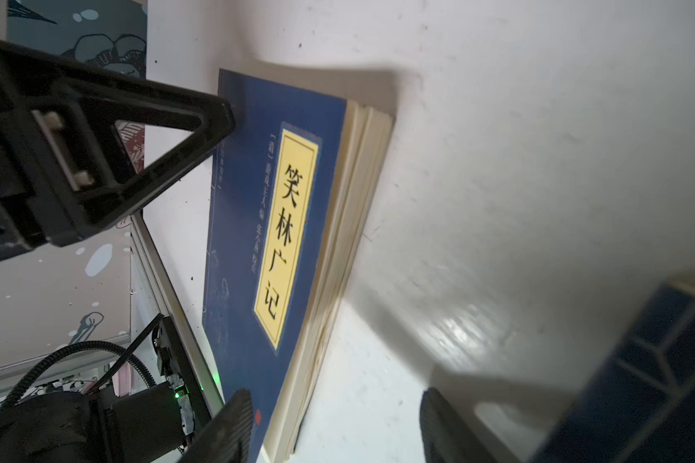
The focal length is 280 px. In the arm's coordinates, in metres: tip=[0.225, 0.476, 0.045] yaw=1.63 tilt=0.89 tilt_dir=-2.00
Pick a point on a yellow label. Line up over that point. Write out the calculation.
Yellow label: at (295, 172)
Going straight down, the gripper lands at: (385, 370)
Error right in the image ≈ -0.030 m
Error up in the image ≈ 0.075 m
Image right, in the arm's axes = (cos(yaw), sin(yaw)) = (cos(1.63), sin(1.63)) = (-0.059, 0.998)
Image up, in the arm's axes = (-sin(yaw), cos(yaw)) = (-0.998, -0.059)
Move = error right × image right + error up × image up = -0.030 × (-0.059, 0.998) + 0.075 × (-0.998, -0.059) = (-0.073, -0.034) m
Goal = tip + move = (0.225, 0.476) + (-0.073, -0.034) = (0.152, 0.442) m
Length of the move = √((-0.073)² + (-0.034)²) = 0.081 m
Lined up before moving (within 0.02 m)? 0.081 ≥ 0.02, so no
